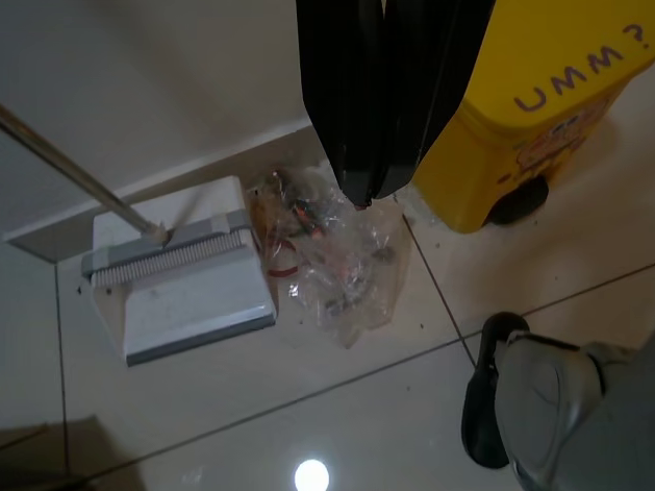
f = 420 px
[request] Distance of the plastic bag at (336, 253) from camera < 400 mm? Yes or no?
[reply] no
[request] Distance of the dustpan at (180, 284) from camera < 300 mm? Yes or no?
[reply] no
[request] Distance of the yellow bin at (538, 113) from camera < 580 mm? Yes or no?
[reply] yes
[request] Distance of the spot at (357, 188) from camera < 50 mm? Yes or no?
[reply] no
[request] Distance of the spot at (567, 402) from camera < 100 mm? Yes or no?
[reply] no
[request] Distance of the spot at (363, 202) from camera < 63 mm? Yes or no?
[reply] no
